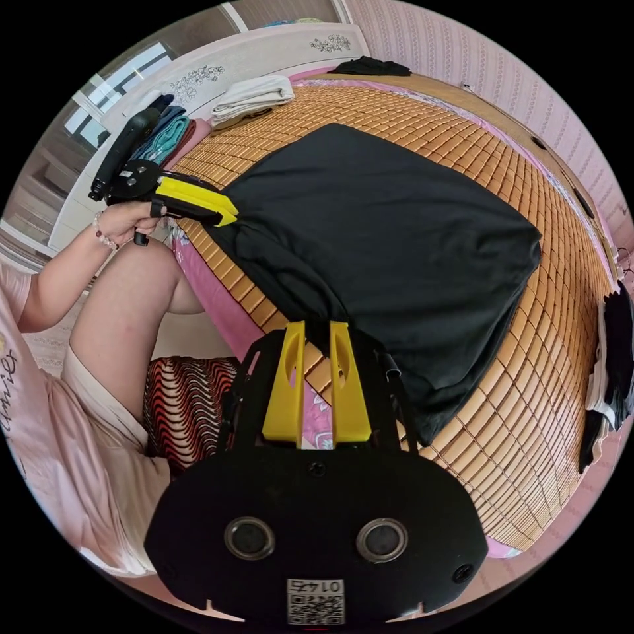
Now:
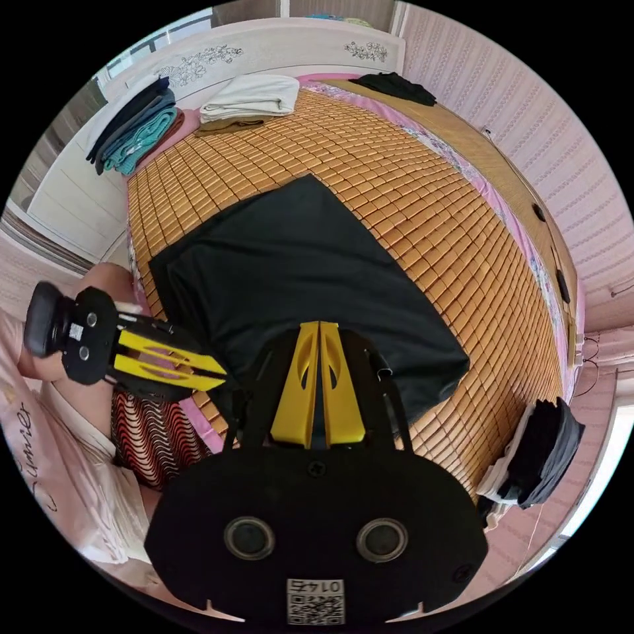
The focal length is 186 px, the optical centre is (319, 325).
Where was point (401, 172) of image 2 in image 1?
[407, 116]
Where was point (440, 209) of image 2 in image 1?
[452, 134]
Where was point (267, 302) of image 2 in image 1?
[329, 200]
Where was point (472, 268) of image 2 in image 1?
[500, 172]
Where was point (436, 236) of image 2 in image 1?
[459, 151]
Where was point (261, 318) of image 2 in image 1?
[326, 212]
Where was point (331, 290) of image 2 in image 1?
[389, 181]
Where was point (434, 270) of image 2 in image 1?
[470, 171]
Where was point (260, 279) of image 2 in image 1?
[316, 187]
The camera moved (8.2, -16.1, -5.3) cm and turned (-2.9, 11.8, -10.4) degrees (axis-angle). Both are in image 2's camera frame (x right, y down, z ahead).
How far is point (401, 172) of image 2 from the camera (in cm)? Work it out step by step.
In image 1: (407, 116)
Lens distortion: too large to triangulate
Estimated depth ~ 36.6 cm
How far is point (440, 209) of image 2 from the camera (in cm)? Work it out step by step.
In image 1: (452, 134)
Lens distortion: too large to triangulate
Estimated depth ~ 35.1 cm
